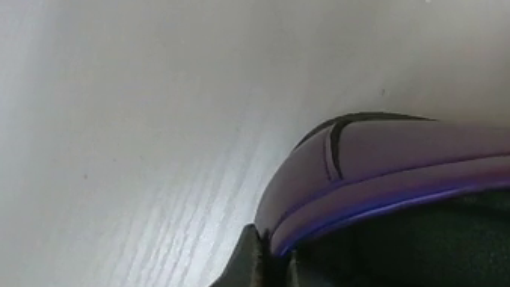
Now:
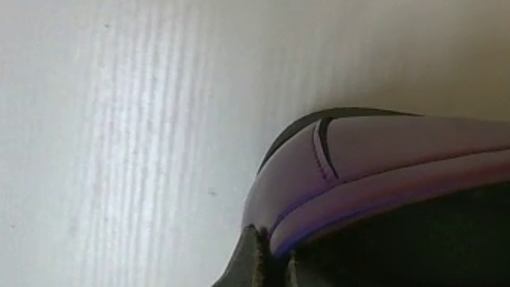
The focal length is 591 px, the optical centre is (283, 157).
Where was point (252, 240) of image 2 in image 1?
on the gripper
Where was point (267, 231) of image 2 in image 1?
on the gripper
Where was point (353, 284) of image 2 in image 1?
moved
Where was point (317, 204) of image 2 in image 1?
moved
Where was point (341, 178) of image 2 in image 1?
moved
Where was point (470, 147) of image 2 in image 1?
moved
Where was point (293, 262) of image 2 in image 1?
on the gripper
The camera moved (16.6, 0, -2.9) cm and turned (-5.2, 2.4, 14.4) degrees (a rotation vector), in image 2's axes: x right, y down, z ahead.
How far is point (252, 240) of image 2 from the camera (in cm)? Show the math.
In image 1: it moves with the camera, so can't triangulate
Depth ~ 13.2 cm
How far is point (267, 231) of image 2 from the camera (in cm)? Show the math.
In image 1: it moves with the camera, so can't triangulate
Depth ~ 13.4 cm
